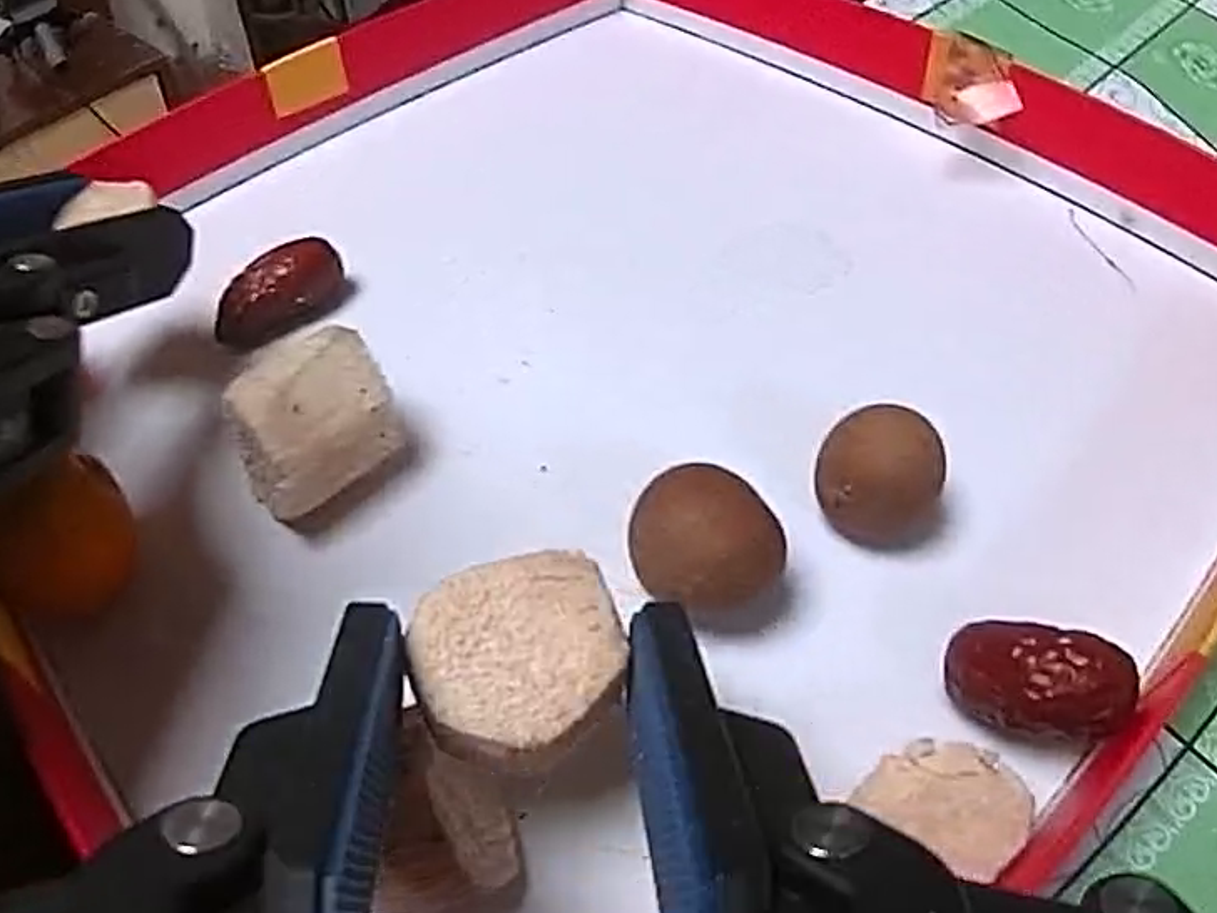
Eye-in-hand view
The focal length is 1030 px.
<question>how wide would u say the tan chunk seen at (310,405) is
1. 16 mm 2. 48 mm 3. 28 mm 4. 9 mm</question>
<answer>3. 28 mm</answer>
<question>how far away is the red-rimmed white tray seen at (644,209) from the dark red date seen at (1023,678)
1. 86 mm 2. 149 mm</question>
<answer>2. 149 mm</answer>
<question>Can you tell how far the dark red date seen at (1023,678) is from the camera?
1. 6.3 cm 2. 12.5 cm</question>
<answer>2. 12.5 cm</answer>
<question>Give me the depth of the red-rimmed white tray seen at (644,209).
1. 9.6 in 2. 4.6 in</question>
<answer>1. 9.6 in</answer>
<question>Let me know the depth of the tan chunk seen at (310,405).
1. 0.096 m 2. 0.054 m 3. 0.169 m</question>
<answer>3. 0.169 m</answer>
